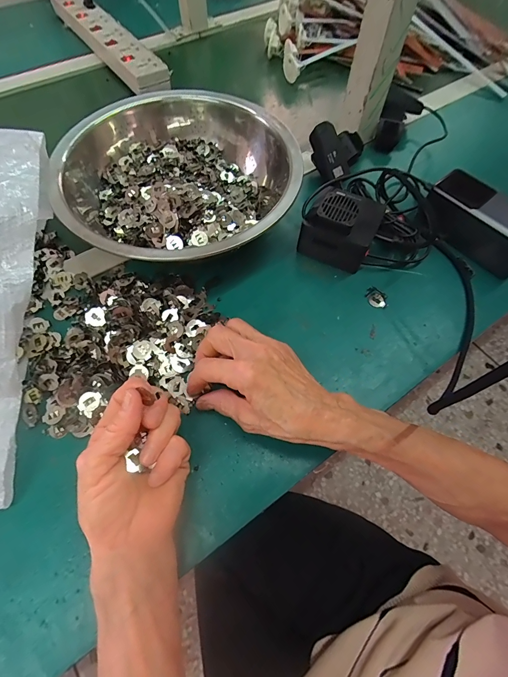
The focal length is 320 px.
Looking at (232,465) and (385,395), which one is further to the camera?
(385,395)

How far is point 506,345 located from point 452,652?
125.1 centimetres

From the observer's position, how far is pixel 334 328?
0.344 m

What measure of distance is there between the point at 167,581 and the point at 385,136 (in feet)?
1.898

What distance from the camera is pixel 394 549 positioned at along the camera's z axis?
40.5 centimetres

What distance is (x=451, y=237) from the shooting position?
0.392m

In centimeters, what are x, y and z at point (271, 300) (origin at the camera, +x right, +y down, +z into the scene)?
(2.0, -4.3, 36.1)

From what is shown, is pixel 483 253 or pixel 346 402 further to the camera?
pixel 483 253

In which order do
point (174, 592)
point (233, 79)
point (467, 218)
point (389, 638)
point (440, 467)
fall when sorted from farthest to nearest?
1. point (233, 79)
2. point (467, 218)
3. point (389, 638)
4. point (440, 467)
5. point (174, 592)

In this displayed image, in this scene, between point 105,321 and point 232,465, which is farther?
point 105,321

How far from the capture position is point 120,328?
31.2 centimetres

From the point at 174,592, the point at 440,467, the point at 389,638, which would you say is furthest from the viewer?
the point at 389,638

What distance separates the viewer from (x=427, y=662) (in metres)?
0.266

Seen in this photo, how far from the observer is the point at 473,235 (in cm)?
37.2

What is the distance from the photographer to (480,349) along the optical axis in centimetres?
120.0

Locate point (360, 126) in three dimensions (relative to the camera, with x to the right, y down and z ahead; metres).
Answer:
(0.148, -0.296, 0.450)

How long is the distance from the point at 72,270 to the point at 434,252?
42.3 cm

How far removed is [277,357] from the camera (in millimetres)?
258

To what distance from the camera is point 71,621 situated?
0.752 ft

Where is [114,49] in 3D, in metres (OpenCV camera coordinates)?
(-0.230, -0.478, 0.533)

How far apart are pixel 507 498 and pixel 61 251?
1.694ft

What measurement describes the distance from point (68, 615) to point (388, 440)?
267 mm

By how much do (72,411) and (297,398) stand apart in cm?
20.3
